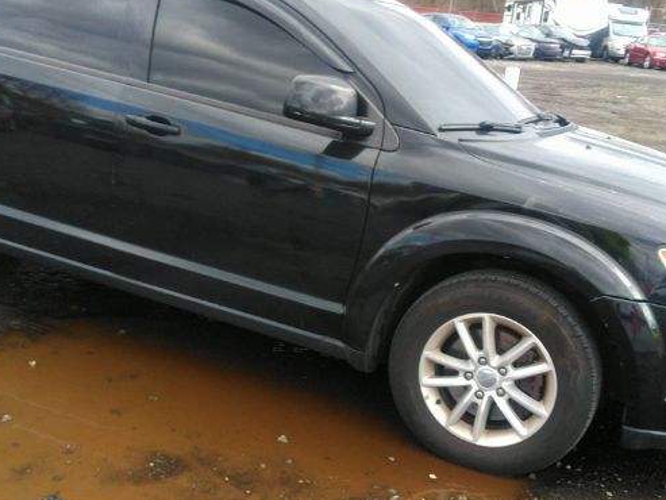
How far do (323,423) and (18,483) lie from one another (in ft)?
3.99

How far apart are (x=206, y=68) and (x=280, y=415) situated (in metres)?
1.51

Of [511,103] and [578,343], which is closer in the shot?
[578,343]

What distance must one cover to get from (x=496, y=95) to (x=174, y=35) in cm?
157

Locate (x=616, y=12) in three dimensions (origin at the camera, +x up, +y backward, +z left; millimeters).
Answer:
(12959, -46479, -15503)

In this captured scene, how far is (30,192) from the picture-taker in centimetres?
401

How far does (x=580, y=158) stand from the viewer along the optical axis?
354 centimetres

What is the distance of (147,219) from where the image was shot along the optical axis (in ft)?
12.2

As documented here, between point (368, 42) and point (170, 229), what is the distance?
1.17 metres

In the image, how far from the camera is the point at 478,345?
3.22 m

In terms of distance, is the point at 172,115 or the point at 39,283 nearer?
the point at 172,115

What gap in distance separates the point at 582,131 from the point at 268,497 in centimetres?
253

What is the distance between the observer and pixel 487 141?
11.4ft

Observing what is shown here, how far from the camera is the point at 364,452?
3.37 metres

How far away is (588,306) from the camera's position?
3.05 metres

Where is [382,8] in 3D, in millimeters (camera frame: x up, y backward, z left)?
(1182, -4172, -245)

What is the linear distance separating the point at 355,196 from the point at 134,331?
1.60 meters

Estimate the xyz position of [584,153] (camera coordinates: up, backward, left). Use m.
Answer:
(0.42, -3.68, -1.08)

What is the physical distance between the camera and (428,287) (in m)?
3.38

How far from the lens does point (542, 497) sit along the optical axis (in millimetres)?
3140

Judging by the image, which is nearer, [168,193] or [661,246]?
[661,246]

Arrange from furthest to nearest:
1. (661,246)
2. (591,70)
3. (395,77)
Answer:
(591,70)
(395,77)
(661,246)

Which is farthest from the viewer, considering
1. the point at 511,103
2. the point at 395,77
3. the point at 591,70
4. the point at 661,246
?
the point at 591,70
